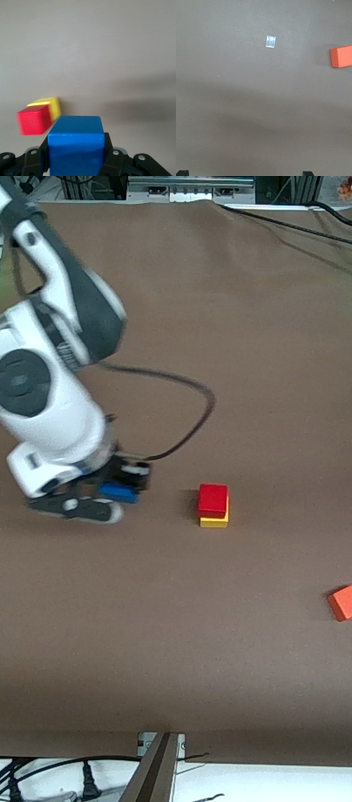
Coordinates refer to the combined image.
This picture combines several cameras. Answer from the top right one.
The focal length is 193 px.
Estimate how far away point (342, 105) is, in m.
0.565
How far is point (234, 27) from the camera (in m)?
0.514
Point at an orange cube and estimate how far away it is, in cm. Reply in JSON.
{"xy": [344, 56], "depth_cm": 48.6}
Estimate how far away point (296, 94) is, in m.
0.556
